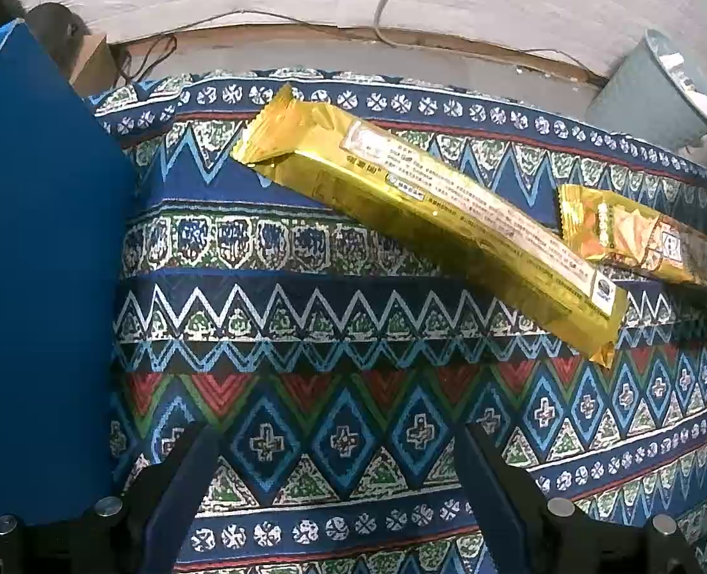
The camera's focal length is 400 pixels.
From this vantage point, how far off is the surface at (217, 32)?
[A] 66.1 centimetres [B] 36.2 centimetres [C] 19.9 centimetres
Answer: [A]
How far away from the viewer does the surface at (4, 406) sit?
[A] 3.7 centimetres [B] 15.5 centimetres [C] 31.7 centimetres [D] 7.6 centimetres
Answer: [D]
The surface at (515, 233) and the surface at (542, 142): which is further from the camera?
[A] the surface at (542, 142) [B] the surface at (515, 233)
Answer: [A]
